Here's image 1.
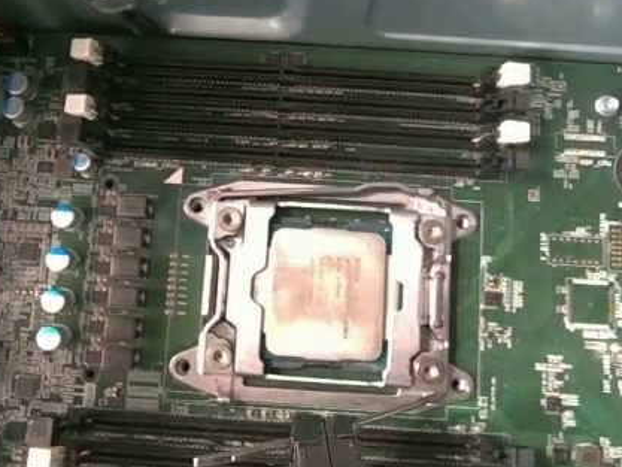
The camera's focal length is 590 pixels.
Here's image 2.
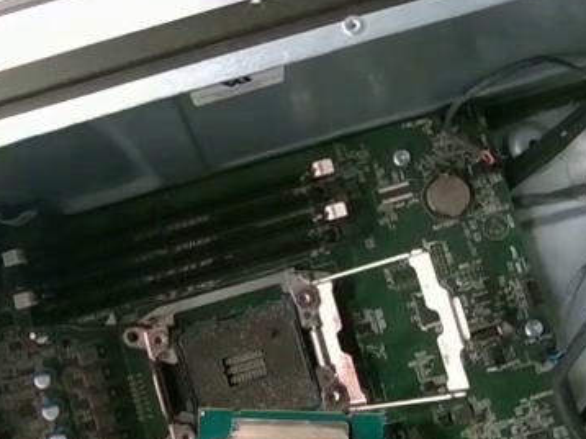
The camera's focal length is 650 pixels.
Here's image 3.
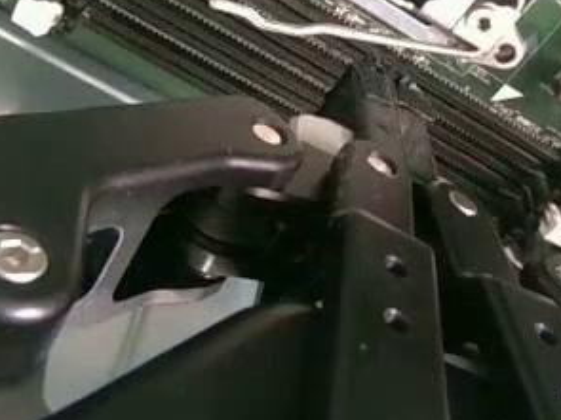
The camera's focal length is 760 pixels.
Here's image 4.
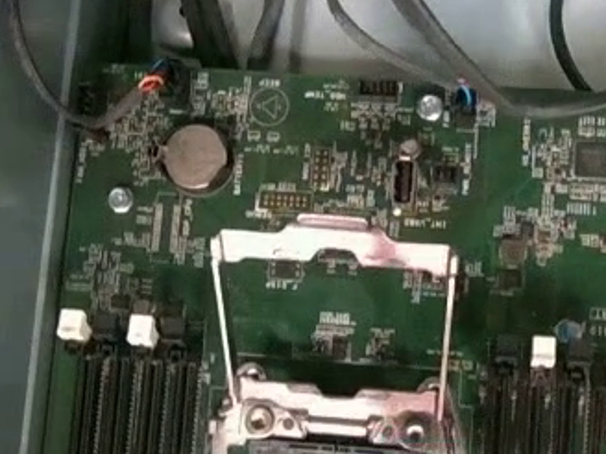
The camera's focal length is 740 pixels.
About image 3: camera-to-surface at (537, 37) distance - 0.188 m
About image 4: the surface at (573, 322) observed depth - 0.205 m
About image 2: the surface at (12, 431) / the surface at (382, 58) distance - 0.234 m
